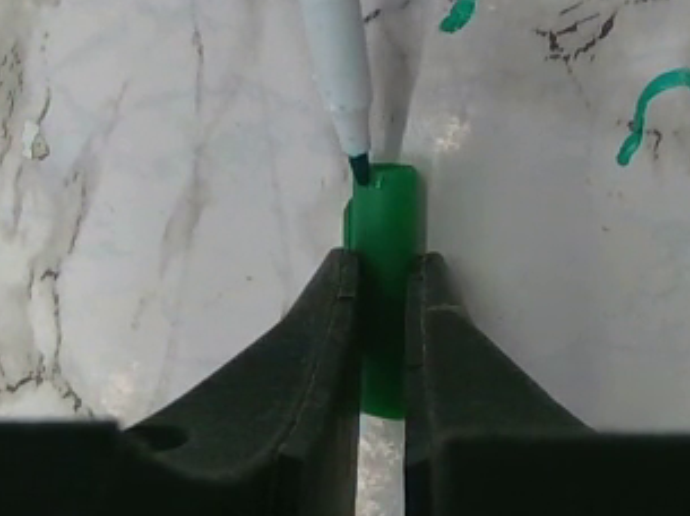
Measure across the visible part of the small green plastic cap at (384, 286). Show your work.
Actual span ~ 4.3 cm
Edge pixels: (384, 164), (384, 419)
Span in pixels = 419 - 164 = 255 px
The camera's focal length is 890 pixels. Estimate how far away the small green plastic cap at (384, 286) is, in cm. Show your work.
Distance = focal length * actual span / span in pixels = 890 * 4.3 / 255 = 15.0 cm
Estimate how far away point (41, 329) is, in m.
0.171
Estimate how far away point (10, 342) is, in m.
0.173
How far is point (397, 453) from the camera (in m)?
0.160
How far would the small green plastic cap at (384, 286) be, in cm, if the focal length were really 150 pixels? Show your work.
Distance = focal length * actual span / span in pixels = 150 * 4.3 / 255 = 2.5 cm
